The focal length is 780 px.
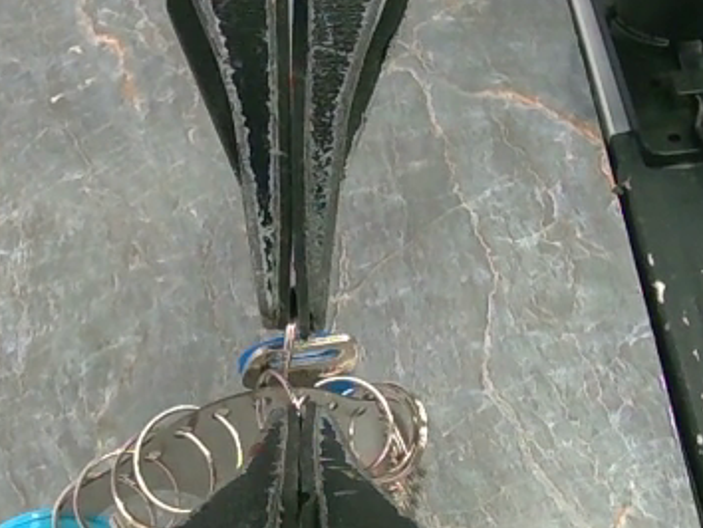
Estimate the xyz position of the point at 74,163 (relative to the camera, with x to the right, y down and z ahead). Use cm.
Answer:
(-16.5, -5.9, 46.0)

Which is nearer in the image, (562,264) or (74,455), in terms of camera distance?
(74,455)

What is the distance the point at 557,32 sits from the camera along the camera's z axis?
0.468m

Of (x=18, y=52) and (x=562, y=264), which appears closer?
(x=562, y=264)

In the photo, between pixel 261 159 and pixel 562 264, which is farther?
pixel 562 264

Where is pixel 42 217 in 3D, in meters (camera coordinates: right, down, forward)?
(-0.176, -0.026, 0.438)

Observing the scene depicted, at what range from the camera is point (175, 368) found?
0.365 metres

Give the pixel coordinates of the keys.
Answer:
(304, 350)

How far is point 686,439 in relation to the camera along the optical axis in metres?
0.316

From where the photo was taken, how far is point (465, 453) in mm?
322

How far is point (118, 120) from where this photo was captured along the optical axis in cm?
47.8

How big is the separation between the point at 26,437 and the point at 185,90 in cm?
23.5

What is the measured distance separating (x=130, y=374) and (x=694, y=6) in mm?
331

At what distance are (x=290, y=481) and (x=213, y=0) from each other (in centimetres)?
7.0

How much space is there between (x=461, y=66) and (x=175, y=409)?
0.841 feet

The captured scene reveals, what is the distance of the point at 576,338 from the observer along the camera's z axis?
0.348m

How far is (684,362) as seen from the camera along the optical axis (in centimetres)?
33.3

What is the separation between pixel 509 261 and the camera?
37.7cm
